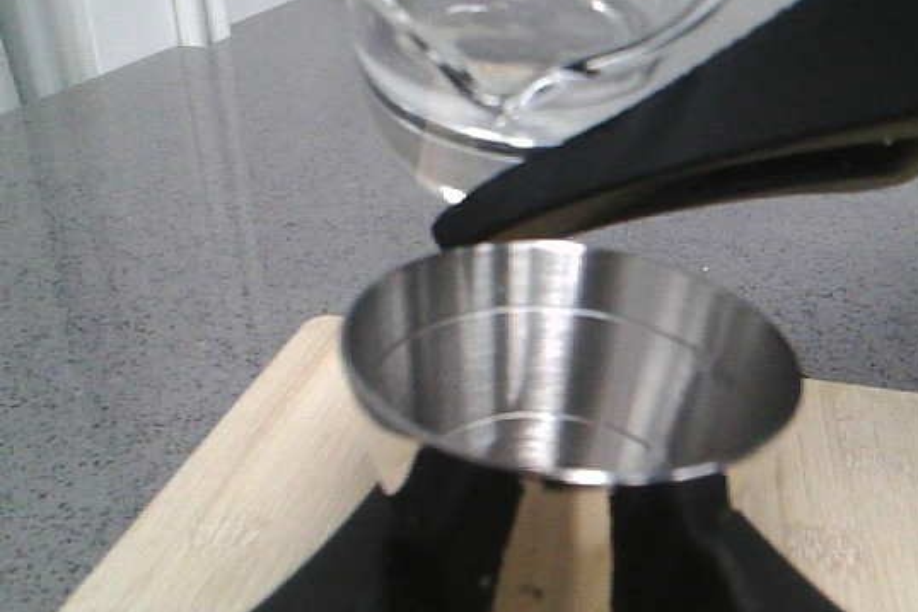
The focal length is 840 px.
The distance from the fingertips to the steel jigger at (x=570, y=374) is 0.02m.
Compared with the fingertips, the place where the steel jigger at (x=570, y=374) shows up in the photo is higher.
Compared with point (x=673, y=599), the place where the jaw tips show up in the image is higher.
